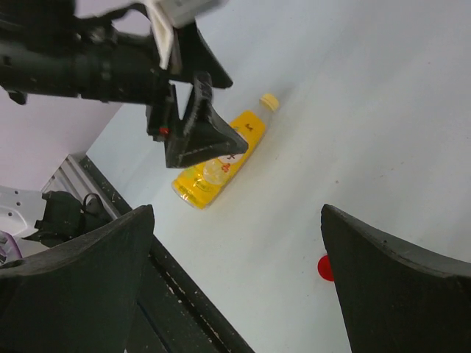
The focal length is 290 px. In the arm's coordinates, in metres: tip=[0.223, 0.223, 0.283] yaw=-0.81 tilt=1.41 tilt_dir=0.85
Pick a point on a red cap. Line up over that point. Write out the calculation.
Red cap: at (322, 271)
Going straight down, the gripper lands at: (335, 282)
Gap right in the image ≈ -0.012 m
Gap up in the image ≈ 0.012 m
Image right, in the arm's axes = (cos(yaw), sin(yaw)) = (cos(-0.81), sin(-0.81)) = (0.689, -0.724)
Image up, in the arm's axes = (-sin(yaw), cos(yaw)) = (0.724, 0.689)
Move = gap right × image right + gap up × image up = -0.012 × (0.689, -0.724) + 0.012 × (0.724, 0.689) = (0.000, 0.017) m
Goal = tip + move = (0.223, 0.223) + (0.000, 0.017) = (0.223, 0.240) m
Distance to move = √(0.000² + 0.017²) = 0.017 m
Already lined up (within 0.02 m)? 0.017 < 0.02, so yes
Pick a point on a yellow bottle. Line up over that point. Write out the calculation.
Yellow bottle: at (199, 184)
Going straight down, the gripper lands at: (335, 282)
Gap right in the image ≈ -0.171 m
Gap up in the image ≈ 0.149 m
Image right, in the arm's axes = (cos(yaw), sin(yaw)) = (cos(-0.81), sin(-0.81)) = (0.689, -0.724)
Image up, in the arm's axes = (-sin(yaw), cos(yaw)) = (0.724, 0.689)
Move = gap right × image right + gap up × image up = -0.171 × (0.689, -0.724) + 0.149 × (0.724, 0.689) = (-0.010, 0.226) m
Goal = tip + move = (0.223, 0.223) + (-0.010, 0.226) = (0.213, 0.449) m
Distance to move = √((-0.010)² + 0.226²) = 0.226 m
Already lined up (within 0.02 m)? 0.226 ≥ 0.02, so no
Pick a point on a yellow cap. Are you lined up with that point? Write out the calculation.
Yellow cap: at (268, 99)
Going straight down, the gripper lands at: (335, 282)
Gap right in the image ≈ -0.057 m
Gap up in the image ≈ 0.295 m
Image right, in the arm's axes = (cos(yaw), sin(yaw)) = (cos(-0.81), sin(-0.81)) = (0.689, -0.724)
Image up, in the arm's axes = (-sin(yaw), cos(yaw)) = (0.724, 0.689)
Move = gap right × image right + gap up × image up = -0.057 × (0.689, -0.724) + 0.295 × (0.724, 0.689) = (0.174, 0.245) m
Goal = tip + move = (0.223, 0.223) + (0.174, 0.245) = (0.397, 0.468) m
Distance to move = √(0.174² + 0.245²) = 0.301 m
Lined up (within 0.02 m)? 0.301 ≥ 0.02, so no
